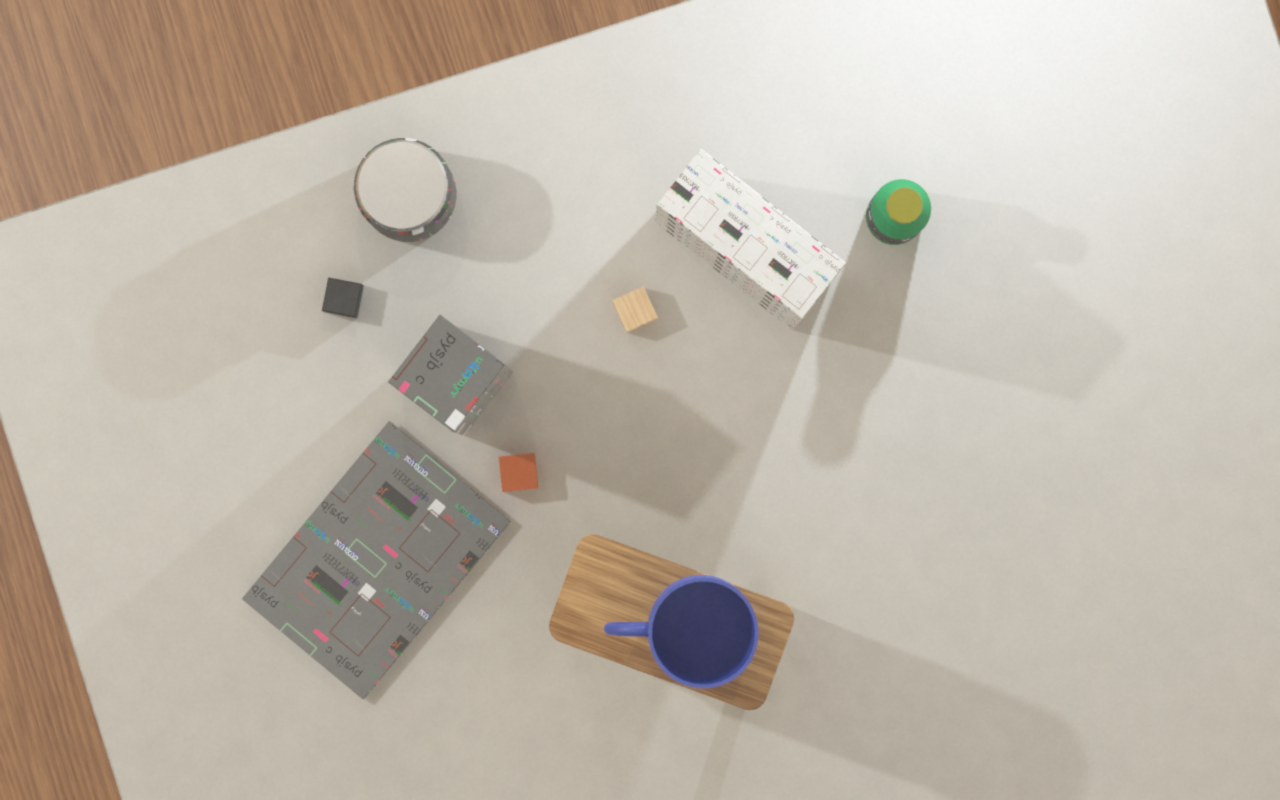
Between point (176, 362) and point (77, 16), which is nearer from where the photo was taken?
point (176, 362)

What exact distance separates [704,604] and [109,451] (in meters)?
0.561

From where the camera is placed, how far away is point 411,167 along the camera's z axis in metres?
3.449

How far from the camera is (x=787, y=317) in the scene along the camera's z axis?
3441mm

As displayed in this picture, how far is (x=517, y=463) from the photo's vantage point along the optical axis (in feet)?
11.553

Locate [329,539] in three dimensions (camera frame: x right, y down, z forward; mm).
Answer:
(-273, 123, 3537)

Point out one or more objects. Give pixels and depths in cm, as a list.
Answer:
- mug (698,631): 339.2 cm
- box (450,376): 333.6 cm

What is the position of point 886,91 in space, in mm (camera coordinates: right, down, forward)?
(218, -273, 3560)

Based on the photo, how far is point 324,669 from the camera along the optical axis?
11.642 ft

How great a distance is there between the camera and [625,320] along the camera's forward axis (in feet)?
11.566

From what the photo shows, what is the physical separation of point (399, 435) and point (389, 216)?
210mm

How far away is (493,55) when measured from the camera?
14.074 ft

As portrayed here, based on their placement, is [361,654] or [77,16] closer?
[361,654]

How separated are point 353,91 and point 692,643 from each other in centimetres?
110.1

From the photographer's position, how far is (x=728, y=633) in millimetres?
3392

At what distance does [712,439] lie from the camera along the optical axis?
3.553 m

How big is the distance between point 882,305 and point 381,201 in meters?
0.457
